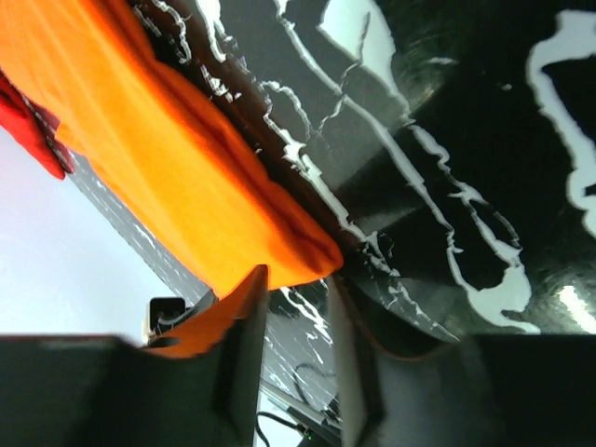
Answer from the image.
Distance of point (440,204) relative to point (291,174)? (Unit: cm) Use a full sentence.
A string stretched from point (291,174) to point (440,204) would measure 5 cm.
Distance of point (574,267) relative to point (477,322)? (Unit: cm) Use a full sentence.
A string stretched from point (477,322) to point (574,267) would measure 4 cm.
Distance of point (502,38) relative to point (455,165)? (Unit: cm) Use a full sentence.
A string stretched from point (455,165) to point (502,38) would measure 3 cm.
